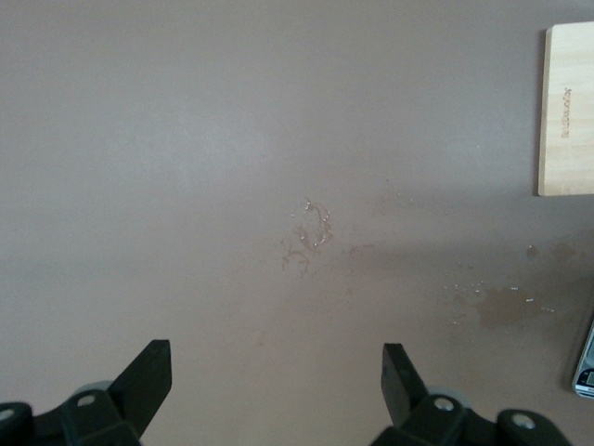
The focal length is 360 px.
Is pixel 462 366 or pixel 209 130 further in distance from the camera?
pixel 462 366

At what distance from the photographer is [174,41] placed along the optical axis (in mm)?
542

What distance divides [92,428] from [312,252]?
49.4cm

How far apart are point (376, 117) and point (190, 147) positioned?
0.957 feet

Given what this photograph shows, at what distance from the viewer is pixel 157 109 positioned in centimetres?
55.9

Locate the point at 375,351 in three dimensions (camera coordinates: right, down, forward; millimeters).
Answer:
(127, 210, 604)

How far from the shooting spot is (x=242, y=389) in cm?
62.7

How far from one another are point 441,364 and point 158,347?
0.57m

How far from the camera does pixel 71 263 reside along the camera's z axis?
607 mm

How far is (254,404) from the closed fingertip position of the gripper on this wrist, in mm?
533

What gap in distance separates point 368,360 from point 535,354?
0.27 meters

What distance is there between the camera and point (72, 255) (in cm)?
60.5

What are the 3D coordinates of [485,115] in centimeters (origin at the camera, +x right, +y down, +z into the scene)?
(27.9, -16.7, 53.7)

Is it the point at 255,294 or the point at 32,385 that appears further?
the point at 32,385

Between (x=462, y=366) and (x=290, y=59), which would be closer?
(x=290, y=59)

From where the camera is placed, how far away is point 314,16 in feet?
1.73

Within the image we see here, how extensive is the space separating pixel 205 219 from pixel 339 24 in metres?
0.36

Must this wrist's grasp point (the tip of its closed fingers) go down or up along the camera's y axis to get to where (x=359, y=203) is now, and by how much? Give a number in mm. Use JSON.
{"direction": "up", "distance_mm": 100}

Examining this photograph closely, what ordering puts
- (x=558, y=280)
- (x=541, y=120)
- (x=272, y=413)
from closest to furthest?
(x=541, y=120) < (x=558, y=280) < (x=272, y=413)

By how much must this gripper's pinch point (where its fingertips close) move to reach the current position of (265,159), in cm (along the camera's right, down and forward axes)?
(-4.3, -16.8, 39.9)

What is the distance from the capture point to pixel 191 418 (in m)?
0.64

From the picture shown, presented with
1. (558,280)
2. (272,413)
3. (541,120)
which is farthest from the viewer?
(272,413)

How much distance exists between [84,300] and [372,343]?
498 mm

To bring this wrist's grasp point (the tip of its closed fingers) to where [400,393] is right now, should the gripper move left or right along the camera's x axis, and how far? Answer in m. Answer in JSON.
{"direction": "right", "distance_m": 0.045}

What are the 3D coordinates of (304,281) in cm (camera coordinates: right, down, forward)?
(0.8, 8.8, 59.1)

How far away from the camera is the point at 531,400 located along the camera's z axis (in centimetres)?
60.3

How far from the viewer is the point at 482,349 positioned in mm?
593
